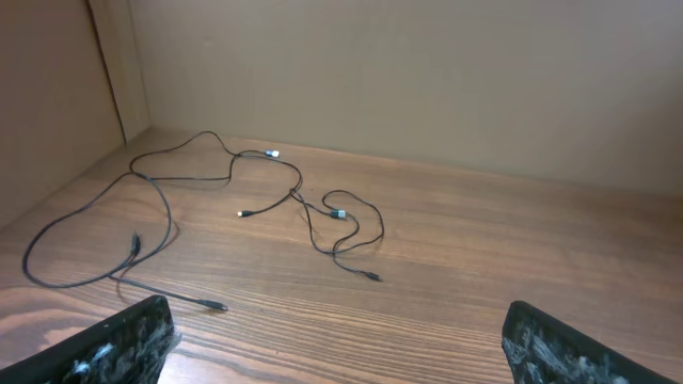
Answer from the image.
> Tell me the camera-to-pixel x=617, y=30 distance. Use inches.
28.8
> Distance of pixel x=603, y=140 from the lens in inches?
34.0
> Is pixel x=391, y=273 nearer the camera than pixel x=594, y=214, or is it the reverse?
pixel x=391, y=273
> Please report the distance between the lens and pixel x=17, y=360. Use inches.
16.0
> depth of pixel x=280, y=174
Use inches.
31.7
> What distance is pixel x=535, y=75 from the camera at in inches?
31.3
